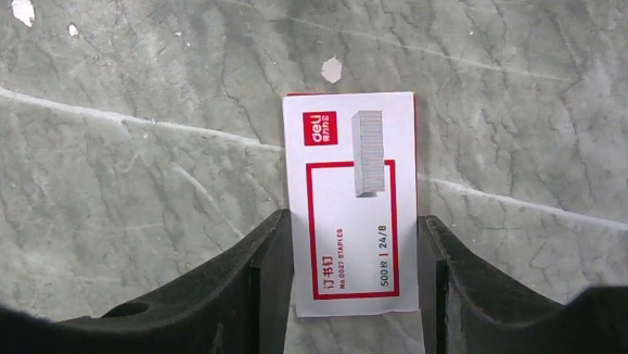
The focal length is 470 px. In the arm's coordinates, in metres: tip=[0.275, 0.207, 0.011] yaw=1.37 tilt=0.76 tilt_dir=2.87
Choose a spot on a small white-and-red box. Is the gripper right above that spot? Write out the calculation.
Small white-and-red box: pixel (349, 200)
Spot straight below the gripper: (358, 225)
Error right in the picture ≈ -0.003 m
Error up in the picture ≈ 0.009 m
Picture right, in the arm's axes = (cos(yaw), sin(yaw)) = (cos(1.37), sin(1.37)) = (0.199, 0.980)
Picture up, in the arm's axes = (-sin(yaw), cos(yaw)) = (-0.980, 0.199)
Move = error right × picture right + error up × picture up = -0.003 × (0.199, 0.980) + 0.009 × (-0.980, 0.199) = (-0.009, -0.001) m
Goal = tip + move = (0.275, 0.207) + (-0.009, -0.001) = (0.266, 0.206) m
Length of the move = √((-0.009)² + (-0.001)²) = 0.009 m
Lined up (within 0.02 m)? 0.009 < 0.02, so yes
